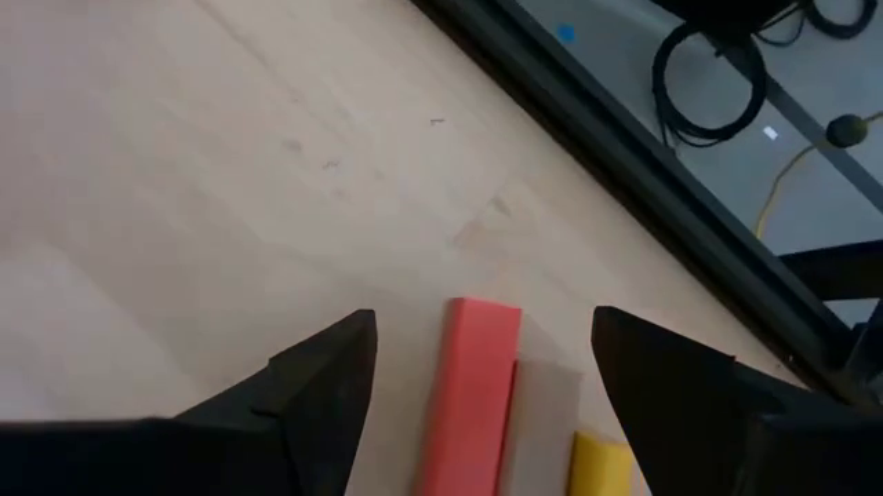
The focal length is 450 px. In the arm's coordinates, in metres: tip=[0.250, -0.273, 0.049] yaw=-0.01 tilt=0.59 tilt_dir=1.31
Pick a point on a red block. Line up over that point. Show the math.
Red block: pixel (469, 393)
Spot straight below the gripper: (450, 332)
Gap right in the picture ≈ 0.006 m
Gap up in the picture ≈ -0.021 m
Picture right, in the arm's axes = (cos(yaw), sin(yaw)) = (cos(-0.01), sin(-0.01)) = (1.000, -0.010)
Picture up, in the arm's axes = (-sin(yaw), cos(yaw)) = (0.010, 1.000)
Move = gap right × picture right + gap up × picture up = 0.006 × (1.000, -0.010) + (-0.021) × (0.010, 1.000) = (0.006, -0.021) m
New position = tip + move = (0.250, -0.273) + (0.006, -0.021) = (0.256, -0.294) m
Distance to move = √(0.006² + (-0.021)²) = 0.022 m
Lined up already (within 0.02 m)? 0.022 ≥ 0.02, so no
